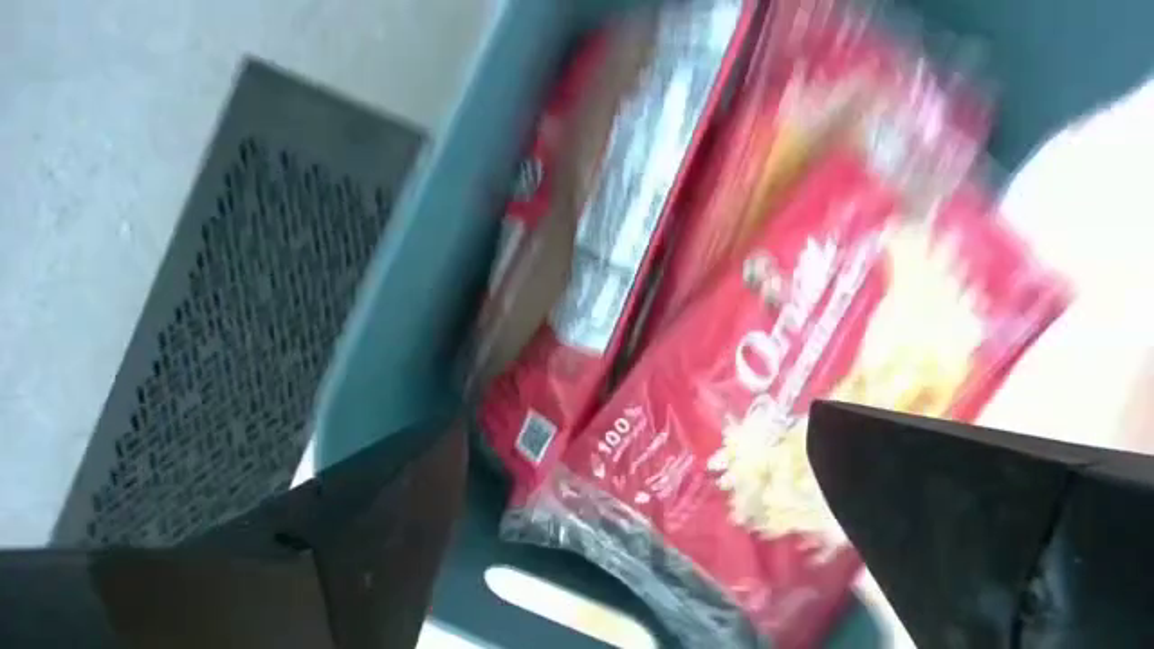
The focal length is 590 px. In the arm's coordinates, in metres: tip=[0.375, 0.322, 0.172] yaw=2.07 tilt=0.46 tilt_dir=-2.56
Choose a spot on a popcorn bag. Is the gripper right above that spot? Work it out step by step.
Popcorn bag: at (884, 300)
Where the gripper would land: (626, 418)
Offset right in the picture ≈ 0.077 m
Offset up in the picture ≈ 0.035 m
Picture right, in the arm's axes = (cos(yaw), sin(yaw)) = (cos(2.07), sin(2.07)) = (-0.479, 0.878)
Picture up, in the arm's axes = (-sin(yaw), cos(yaw)) = (-0.878, -0.479)
Move = offset right * picture right + offset up * picture up = 0.077 * (-0.479, 0.878) + 0.035 * (-0.878, -0.479) = (-0.068, 0.051) m
New position = tip + move = (0.375, 0.322) + (-0.068, 0.051) = (0.307, 0.373) m
Length of the move = sqrt((-0.068)^2 + 0.051^2) = 0.085 m
Lined up (within 0.02 m)? 0.085 >= 0.02, so no
